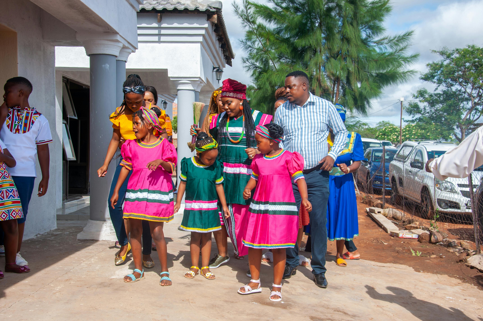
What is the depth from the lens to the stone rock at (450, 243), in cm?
583.6
